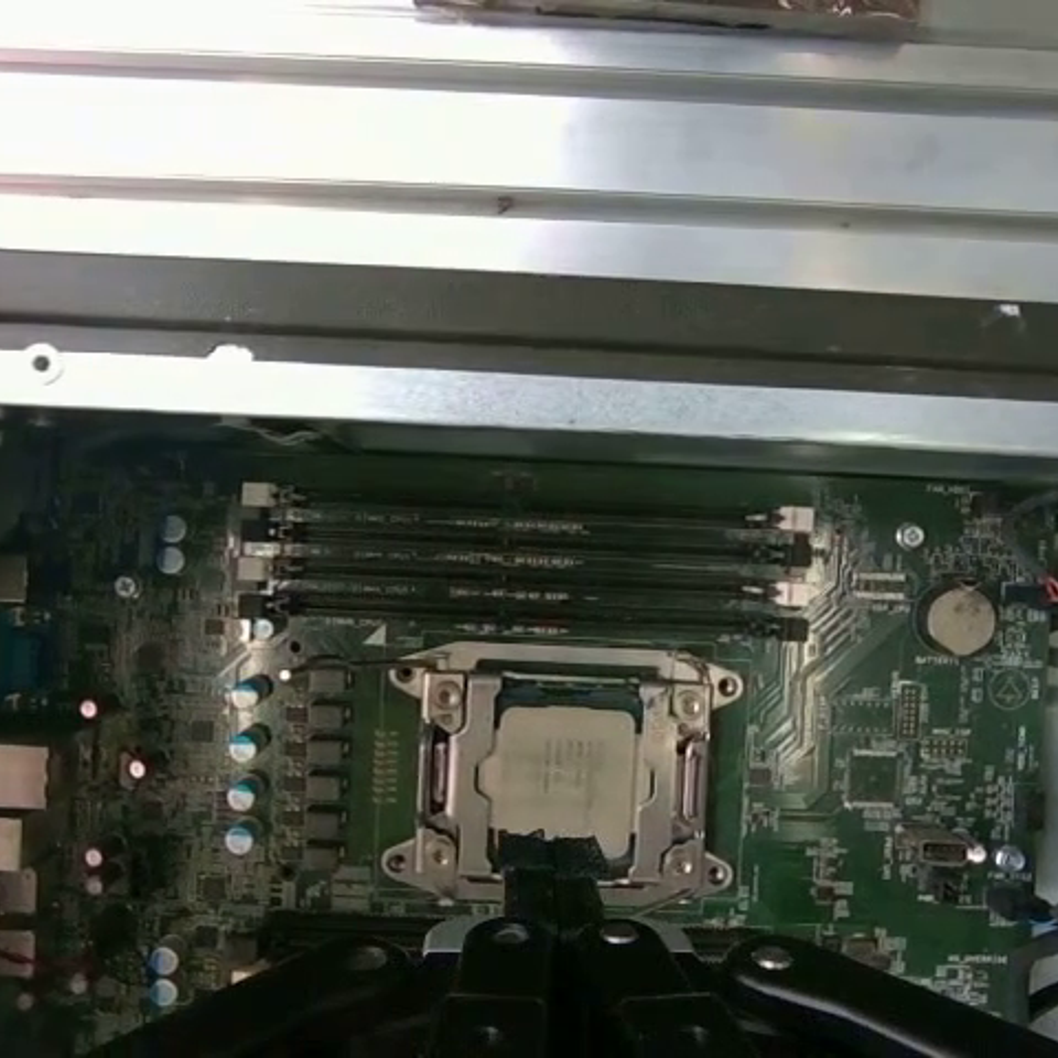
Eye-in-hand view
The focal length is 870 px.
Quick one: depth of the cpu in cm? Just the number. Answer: 25.1
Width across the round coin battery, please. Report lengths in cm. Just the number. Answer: 2.3
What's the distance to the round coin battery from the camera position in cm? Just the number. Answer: 25.4
